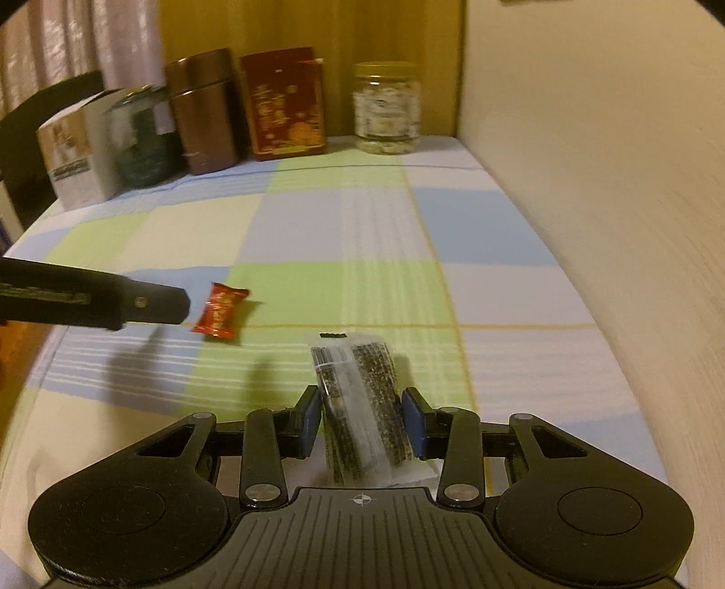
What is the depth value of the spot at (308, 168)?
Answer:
16.9 in
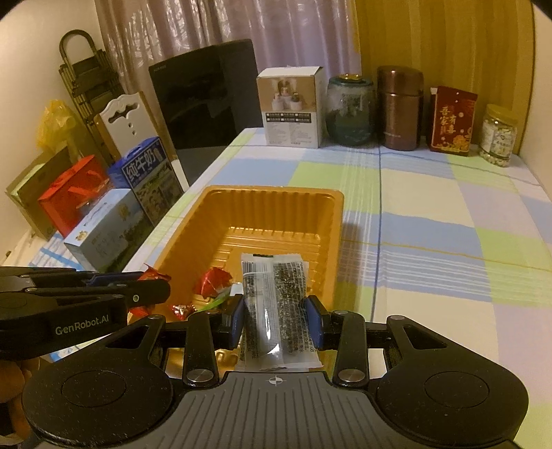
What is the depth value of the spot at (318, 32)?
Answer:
41.3 in
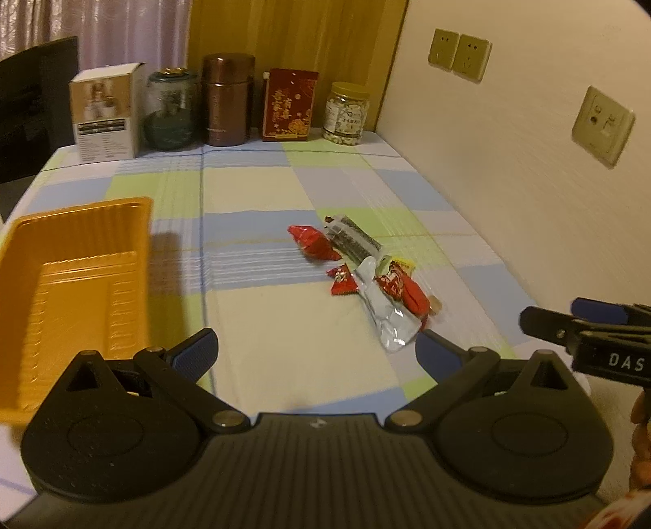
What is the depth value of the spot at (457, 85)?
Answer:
19.3 in
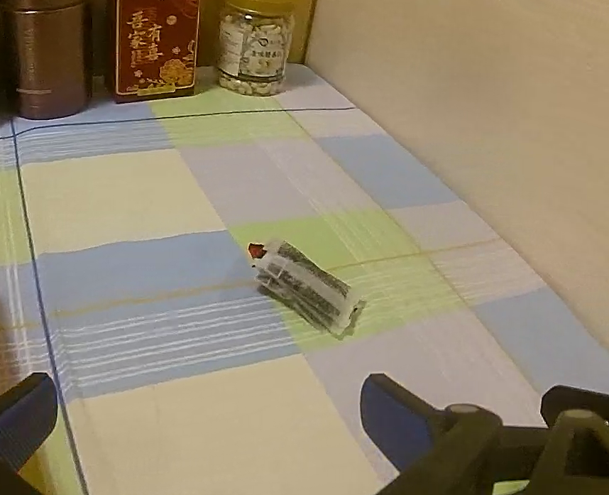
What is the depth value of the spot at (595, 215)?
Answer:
18.2 in
